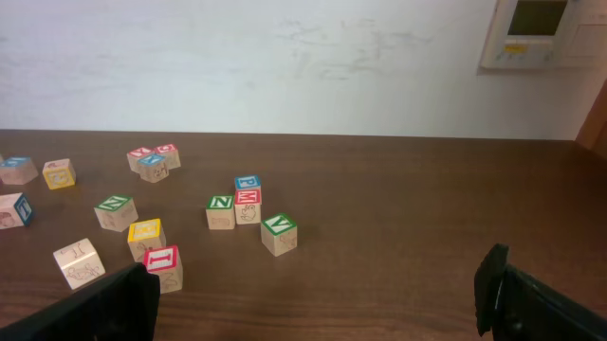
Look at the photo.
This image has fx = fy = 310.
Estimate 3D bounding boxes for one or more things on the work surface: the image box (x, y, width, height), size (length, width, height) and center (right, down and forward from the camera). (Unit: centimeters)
- wooden letter block: [261, 213, 36, 44], [3.0, 2.8, 3.2], [-2.7, 7.3, 33.9] cm

